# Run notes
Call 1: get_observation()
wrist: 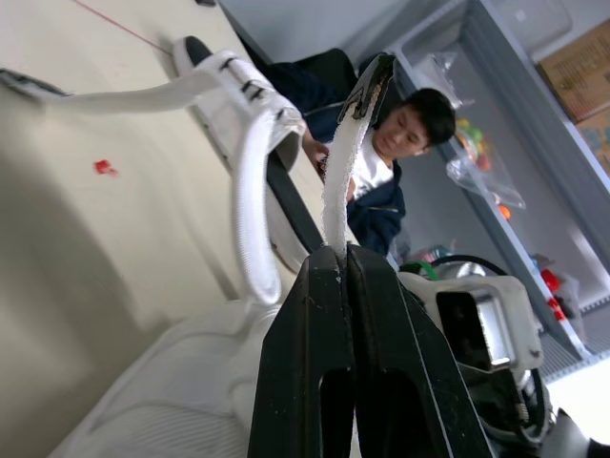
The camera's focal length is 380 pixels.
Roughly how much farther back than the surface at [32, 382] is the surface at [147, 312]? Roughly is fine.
54 millimetres
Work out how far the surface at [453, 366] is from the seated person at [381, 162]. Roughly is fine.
1194 millimetres
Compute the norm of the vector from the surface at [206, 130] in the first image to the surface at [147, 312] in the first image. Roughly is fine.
224 millimetres
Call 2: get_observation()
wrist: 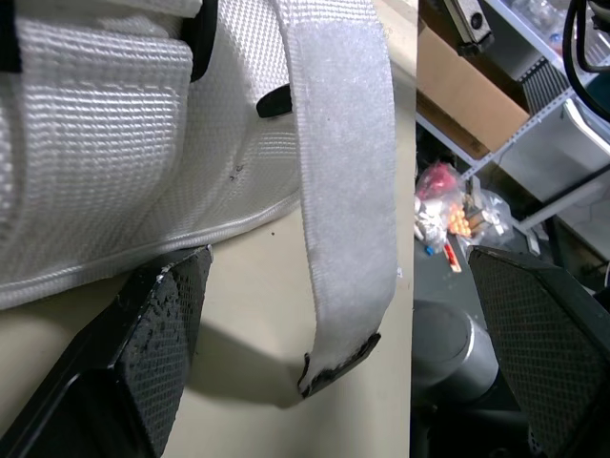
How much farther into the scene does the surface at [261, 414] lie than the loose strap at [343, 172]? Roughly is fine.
29 millimetres
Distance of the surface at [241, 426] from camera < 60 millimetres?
no
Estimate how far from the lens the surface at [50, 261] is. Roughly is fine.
73 millimetres
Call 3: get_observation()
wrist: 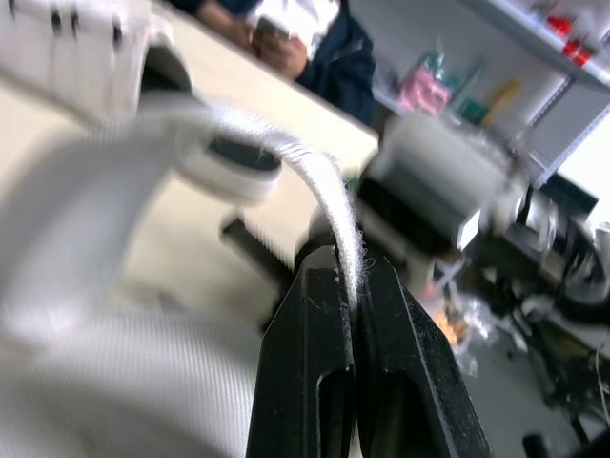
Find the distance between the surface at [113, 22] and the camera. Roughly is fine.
245 millimetres
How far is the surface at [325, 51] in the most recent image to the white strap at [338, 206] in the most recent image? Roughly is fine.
1027 millimetres
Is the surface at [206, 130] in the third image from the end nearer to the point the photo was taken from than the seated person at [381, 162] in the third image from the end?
yes
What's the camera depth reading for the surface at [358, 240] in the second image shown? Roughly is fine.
72 millimetres
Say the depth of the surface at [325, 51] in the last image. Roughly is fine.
990 millimetres
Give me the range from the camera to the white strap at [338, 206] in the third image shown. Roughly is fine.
75 millimetres
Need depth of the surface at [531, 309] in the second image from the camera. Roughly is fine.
73 millimetres
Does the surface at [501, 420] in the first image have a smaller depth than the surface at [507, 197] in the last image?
no
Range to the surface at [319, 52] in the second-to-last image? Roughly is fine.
60 millimetres
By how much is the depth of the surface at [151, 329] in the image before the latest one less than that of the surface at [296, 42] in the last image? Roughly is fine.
790 millimetres
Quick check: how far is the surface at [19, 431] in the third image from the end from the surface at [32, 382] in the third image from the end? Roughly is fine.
14 millimetres
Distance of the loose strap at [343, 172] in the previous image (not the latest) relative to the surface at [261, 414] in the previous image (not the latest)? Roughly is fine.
67 millimetres
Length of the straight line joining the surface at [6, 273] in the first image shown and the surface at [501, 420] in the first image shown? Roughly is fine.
244 millimetres
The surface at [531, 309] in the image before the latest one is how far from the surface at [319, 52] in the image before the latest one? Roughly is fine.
62 millimetres
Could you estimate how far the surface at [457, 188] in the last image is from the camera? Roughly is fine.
113 millimetres
